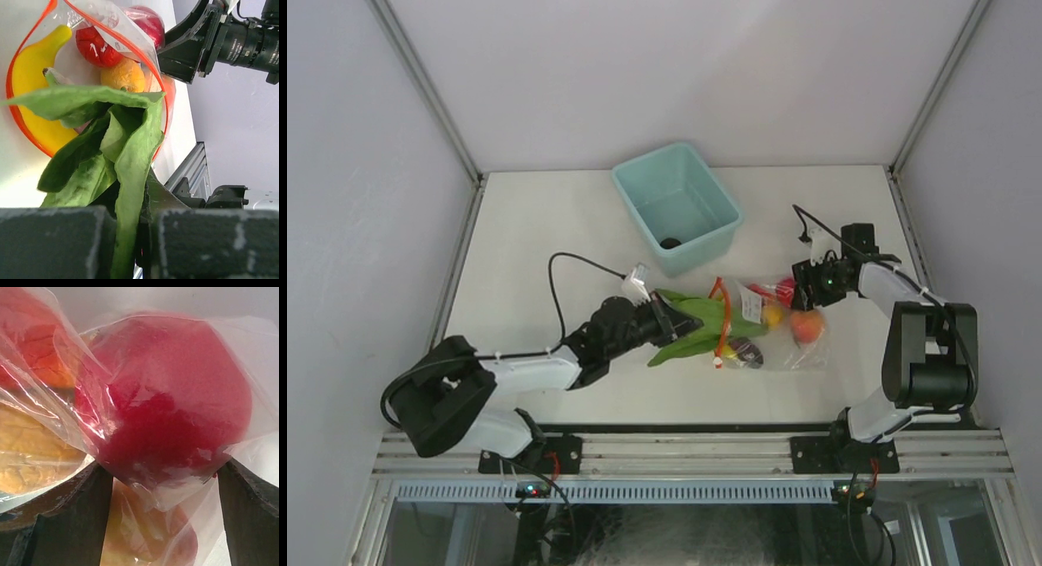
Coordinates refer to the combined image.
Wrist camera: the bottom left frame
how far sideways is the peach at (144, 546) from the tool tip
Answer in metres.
0.010 to the left
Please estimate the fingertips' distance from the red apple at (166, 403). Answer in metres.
0.047
